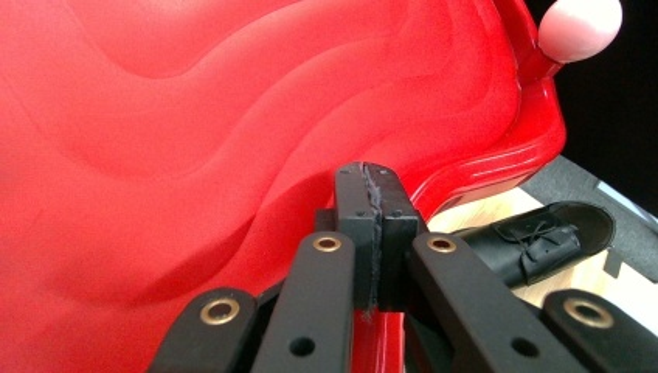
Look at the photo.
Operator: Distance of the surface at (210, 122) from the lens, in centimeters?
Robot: 10.3
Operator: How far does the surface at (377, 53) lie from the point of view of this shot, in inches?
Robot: 5.4
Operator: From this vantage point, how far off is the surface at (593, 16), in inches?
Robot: 5.9
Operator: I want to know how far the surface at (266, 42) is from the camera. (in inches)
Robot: 4.5
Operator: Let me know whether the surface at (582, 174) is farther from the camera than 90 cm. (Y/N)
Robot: Y
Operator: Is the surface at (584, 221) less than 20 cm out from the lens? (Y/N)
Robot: N
